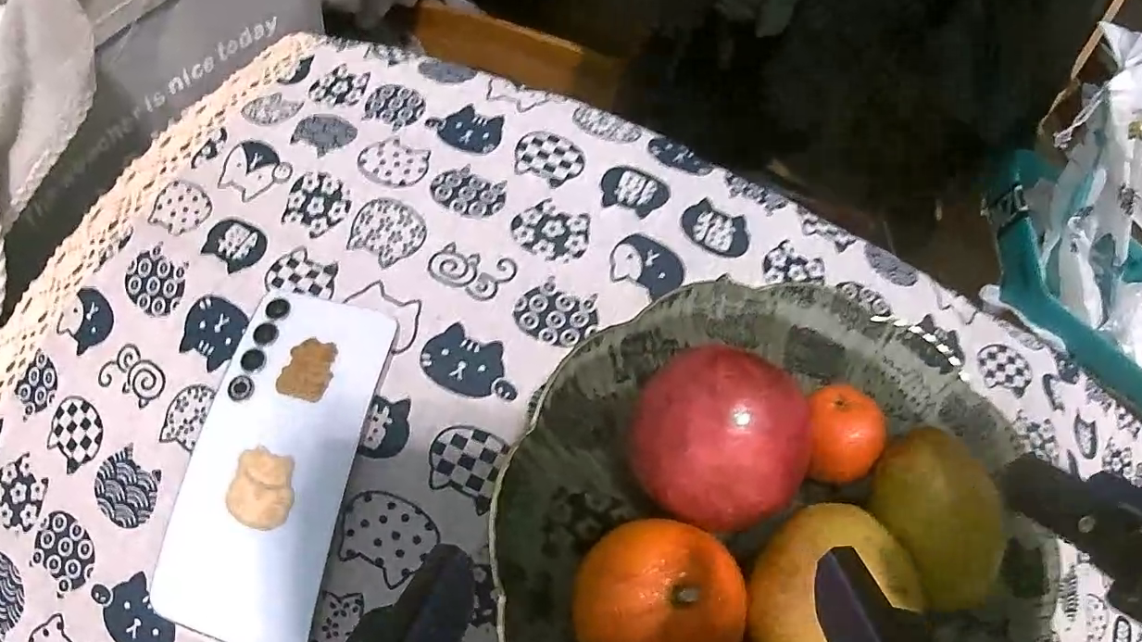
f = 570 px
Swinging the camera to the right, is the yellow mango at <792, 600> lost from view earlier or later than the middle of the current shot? later
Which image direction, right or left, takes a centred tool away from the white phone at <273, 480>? right
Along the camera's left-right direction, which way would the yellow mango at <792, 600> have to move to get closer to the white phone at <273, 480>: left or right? left
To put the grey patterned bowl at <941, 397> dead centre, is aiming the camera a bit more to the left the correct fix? no
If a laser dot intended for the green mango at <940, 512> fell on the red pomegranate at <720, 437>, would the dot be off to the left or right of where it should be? left
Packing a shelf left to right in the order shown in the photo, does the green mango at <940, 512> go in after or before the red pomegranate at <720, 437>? after
